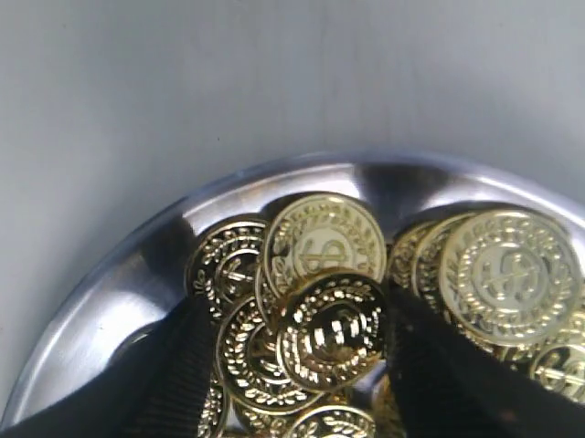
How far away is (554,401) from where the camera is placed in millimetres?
68

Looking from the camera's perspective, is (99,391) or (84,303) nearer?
(99,391)

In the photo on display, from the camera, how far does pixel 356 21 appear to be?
134mm

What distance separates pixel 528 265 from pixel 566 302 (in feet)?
0.04

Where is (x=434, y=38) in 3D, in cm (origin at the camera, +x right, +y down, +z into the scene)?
(4.2, -4.8, 13.3)

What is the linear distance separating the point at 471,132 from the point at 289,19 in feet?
0.21

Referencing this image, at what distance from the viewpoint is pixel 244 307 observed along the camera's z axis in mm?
121

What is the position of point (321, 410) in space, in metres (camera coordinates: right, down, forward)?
(0.008, 0.056, 0.121)

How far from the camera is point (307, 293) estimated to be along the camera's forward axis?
0.12m

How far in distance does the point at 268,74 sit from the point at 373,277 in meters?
0.07

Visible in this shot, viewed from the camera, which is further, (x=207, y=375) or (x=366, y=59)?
(x=366, y=59)

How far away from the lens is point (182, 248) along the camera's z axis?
0.12 m

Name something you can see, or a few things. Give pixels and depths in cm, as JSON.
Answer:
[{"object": "plate", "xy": [120, 292], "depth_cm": 12.7}, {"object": "tilted gold coin", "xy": [331, 331], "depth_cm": 11.6}]

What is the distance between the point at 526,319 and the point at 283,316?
0.06 metres

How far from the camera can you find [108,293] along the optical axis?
12.6 centimetres

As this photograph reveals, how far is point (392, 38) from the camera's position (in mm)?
134

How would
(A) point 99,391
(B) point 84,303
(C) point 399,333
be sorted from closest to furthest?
(A) point 99,391 → (C) point 399,333 → (B) point 84,303

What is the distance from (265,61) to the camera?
0.445ft
